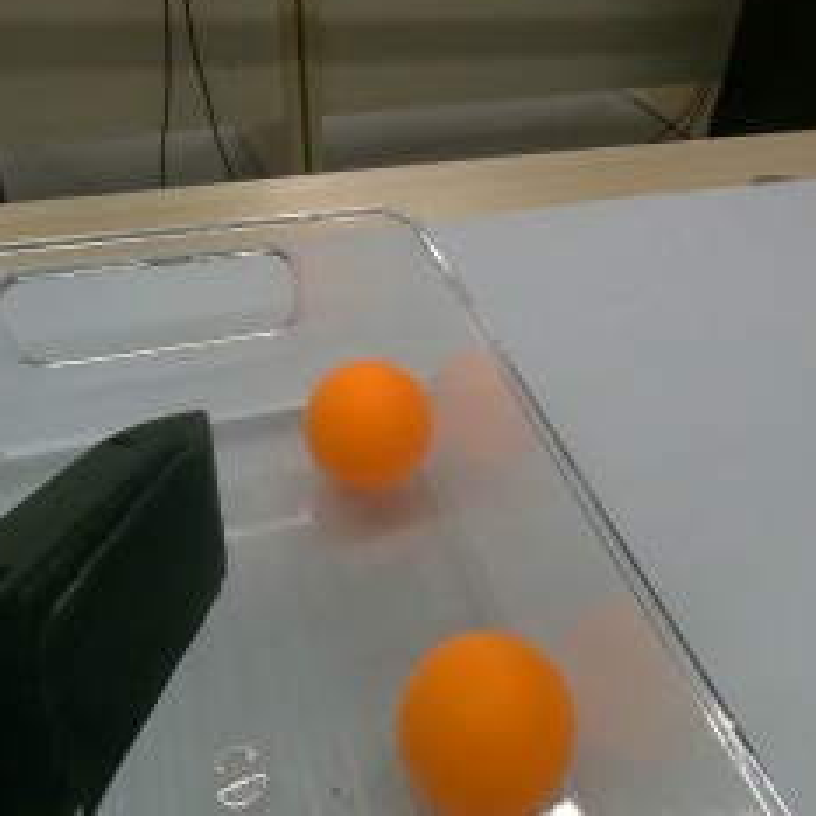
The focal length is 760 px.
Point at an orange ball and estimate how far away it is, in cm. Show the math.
Location: (488, 702)
Edges: (400, 723), (572, 723)
Apparent size = 572 − 400 = 172 px
Physical size ≈ 3.9 cm
Depth = focal length × physical size / apparent size = 760 × 3.9 / 172 = 17.2 cm
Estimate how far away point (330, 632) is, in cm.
21.7
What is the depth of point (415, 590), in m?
0.230
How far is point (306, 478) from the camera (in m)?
0.257
